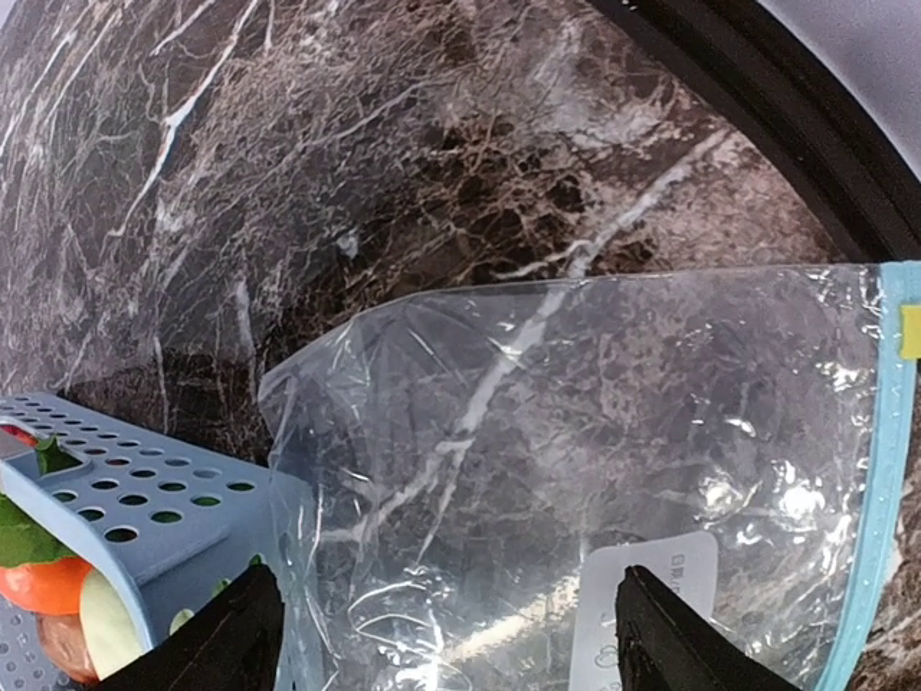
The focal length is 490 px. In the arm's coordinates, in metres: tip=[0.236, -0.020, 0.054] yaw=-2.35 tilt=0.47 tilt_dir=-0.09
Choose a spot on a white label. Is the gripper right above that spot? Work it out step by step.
White label: at (682, 560)
Spot straight below the gripper: (498, 510)
Gap right in the picture ≈ 0.056 m
Gap up in the picture ≈ -0.012 m
Picture right, in the arm's axes = (cos(yaw), sin(yaw)) = (cos(-2.35), sin(-2.35)) = (-0.703, -0.711)
Picture up, in the arm's axes = (-sin(yaw), cos(yaw)) = (0.711, -0.703)
Move = gap right × picture right + gap up × picture up = 0.056 × (-0.703, -0.711) + (-0.012) × (0.711, -0.703) = (-0.048, -0.031) m
Goal = tip + move = (0.236, -0.020) + (-0.048, -0.031) = (0.188, -0.051) m
Distance to move = √((-0.048)² + (-0.031)²) = 0.057 m
Lined up (within 0.02 m)? 0.057 ≥ 0.02, so no
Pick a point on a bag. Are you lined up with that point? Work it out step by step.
Bag: at (507, 445)
Spot straight below the gripper: (498, 510)
Gap right in the picture ≈ 0.002 m
Gap up in the picture ≈ 0.020 m
Picture right, in the arm's axes = (cos(yaw), sin(yaw)) = (cos(-2.35), sin(-2.35)) = (-0.703, -0.711)
Picture up, in the arm's axes = (-sin(yaw), cos(yaw)) = (0.711, -0.703)
Move = gap right × picture right + gap up × picture up = 0.002 × (-0.703, -0.711) + 0.020 × (0.711, -0.703) = (0.013, -0.015) m
Goal = tip + move = (0.236, -0.020) + (0.013, -0.015) = (0.249, -0.035) m
Distance to move = √(0.013² + (-0.015)²) = 0.01985 m
Lined up (within 0.02 m)? 0.01985 < 0.02, so yes
